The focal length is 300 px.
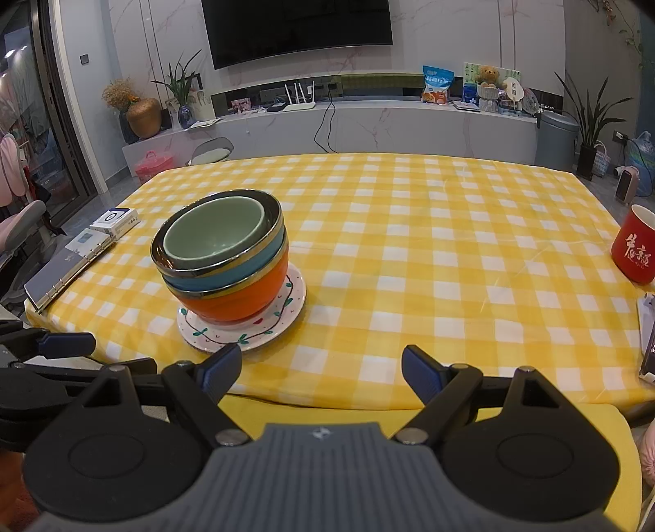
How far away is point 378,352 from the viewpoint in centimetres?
26.1

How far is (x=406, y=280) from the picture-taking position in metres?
0.33

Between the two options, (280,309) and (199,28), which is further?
(199,28)

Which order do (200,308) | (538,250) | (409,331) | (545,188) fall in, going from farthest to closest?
(545,188) > (538,250) > (409,331) > (200,308)

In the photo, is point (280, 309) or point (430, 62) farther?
point (430, 62)

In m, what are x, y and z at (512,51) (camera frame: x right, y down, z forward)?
(1.129, -1.328, 1.180)

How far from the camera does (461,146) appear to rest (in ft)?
4.92

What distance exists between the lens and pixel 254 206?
0.25 m

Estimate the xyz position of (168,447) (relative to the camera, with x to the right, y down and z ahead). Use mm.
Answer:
(-31, 34, 49)

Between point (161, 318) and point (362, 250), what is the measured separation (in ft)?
0.84

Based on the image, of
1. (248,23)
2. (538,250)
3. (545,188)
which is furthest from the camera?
(248,23)

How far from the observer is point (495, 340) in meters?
0.25

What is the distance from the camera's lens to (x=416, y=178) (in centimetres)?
51.5

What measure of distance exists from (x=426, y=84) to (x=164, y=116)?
1.94 m

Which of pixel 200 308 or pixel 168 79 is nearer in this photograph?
pixel 200 308

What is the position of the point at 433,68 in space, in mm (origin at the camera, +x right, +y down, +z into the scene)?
(652, -1216, 1418)

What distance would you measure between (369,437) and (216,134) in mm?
2109

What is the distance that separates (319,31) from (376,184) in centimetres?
151.2

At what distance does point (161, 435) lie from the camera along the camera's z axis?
52mm

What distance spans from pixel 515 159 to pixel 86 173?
10.459 ft

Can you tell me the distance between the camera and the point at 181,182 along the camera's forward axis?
0.66m

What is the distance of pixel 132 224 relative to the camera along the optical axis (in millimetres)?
525

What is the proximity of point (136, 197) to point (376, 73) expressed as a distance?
1575 mm
